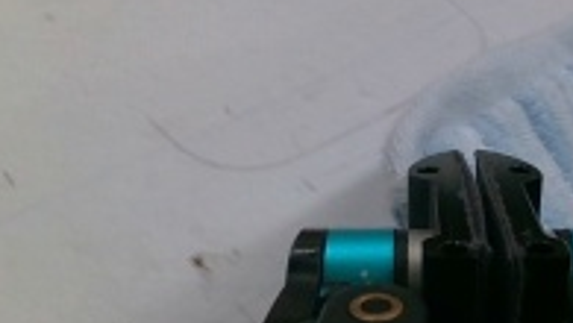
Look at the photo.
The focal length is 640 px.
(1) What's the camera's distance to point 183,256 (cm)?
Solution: 17.5 centimetres
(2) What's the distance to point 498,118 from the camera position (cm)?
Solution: 18.9 centimetres
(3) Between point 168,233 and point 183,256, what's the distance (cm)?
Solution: 0.9 centimetres
